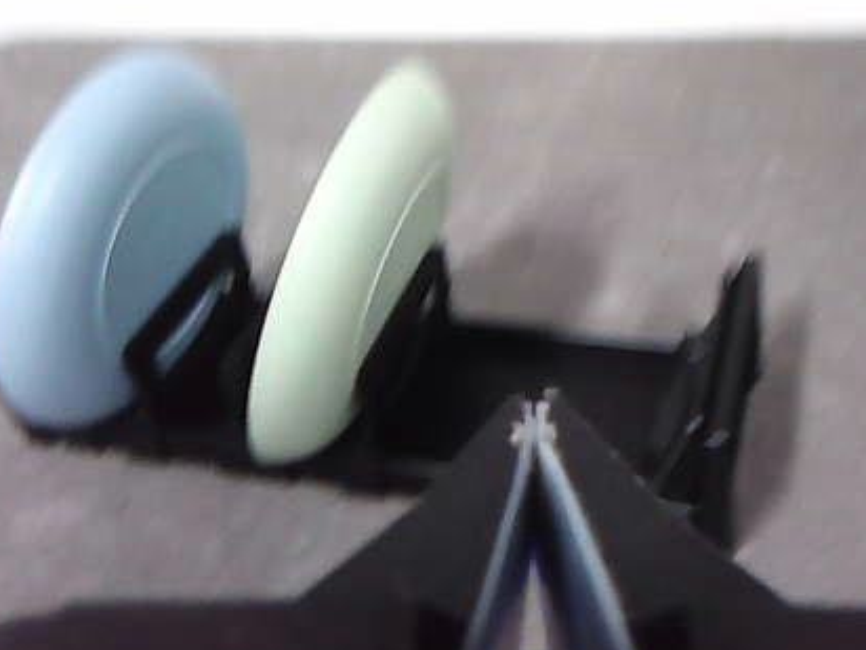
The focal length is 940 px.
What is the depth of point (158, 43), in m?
0.970
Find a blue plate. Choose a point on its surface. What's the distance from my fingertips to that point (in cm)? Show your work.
Where the fingertips would meet: at (535, 419), depth ~ 13.4 cm
Blue plate: at (133, 177), depth ~ 44.9 cm
Ahead = object depth - fingertip depth = 44.9 - 13.4 = 31.5 cm
Right of the fingertips ~ -19.0 cm
Down from the fingertips ~ -5.4 cm
Straight-line distance = sqrt(ahead**2 + right**2 + down**2) = sqrt(31.5**2 + (-19.0)**2 + (-5.4)**2) = 37.2 cm
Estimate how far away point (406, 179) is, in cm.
40.8
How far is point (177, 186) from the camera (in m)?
0.492
